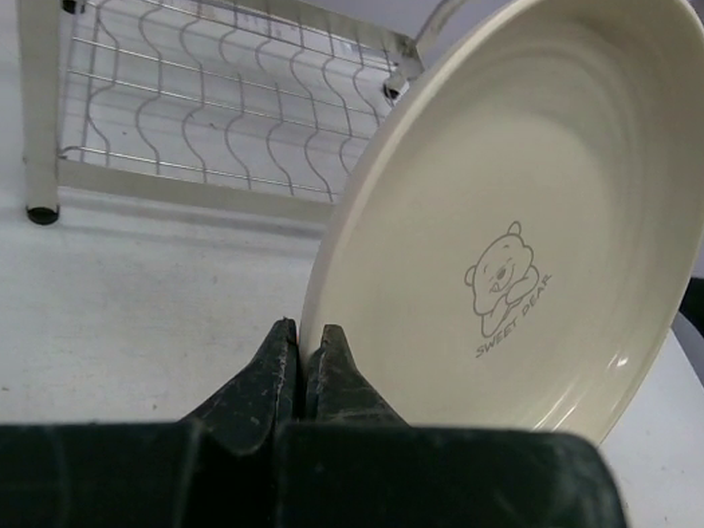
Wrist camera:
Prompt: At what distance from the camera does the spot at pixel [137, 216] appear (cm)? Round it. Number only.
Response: 44

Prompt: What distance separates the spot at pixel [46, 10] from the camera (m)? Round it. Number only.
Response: 0.27

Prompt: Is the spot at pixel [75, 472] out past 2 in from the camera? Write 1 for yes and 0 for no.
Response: 0

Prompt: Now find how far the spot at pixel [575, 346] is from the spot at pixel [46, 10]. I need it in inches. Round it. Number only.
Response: 12

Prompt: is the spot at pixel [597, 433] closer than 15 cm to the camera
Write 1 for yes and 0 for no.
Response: 0

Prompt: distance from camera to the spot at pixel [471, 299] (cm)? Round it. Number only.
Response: 18

